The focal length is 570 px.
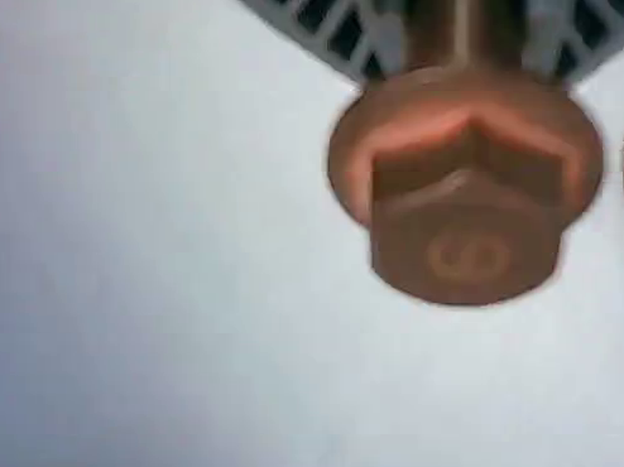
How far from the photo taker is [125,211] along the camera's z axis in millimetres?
247

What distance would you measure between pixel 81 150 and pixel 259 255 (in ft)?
0.287

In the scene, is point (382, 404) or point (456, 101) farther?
point (382, 404)

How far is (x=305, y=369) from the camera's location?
0.863 ft

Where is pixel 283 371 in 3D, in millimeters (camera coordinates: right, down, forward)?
(-13, 63, 264)

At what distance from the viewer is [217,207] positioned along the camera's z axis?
0.245 metres

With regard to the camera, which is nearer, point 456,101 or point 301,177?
point 456,101

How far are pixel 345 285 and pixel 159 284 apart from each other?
3.23 inches

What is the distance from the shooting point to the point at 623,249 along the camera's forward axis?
0.242m

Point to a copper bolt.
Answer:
[465, 192]

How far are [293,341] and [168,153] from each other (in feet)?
0.326

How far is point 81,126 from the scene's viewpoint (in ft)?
0.783

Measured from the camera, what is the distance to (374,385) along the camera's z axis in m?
0.263

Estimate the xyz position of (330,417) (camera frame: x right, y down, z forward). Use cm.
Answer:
(0.8, 8.3, 26.6)

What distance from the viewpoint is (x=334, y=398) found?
0.265m

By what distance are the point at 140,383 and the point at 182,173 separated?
10.1 cm

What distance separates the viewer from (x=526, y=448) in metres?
0.268
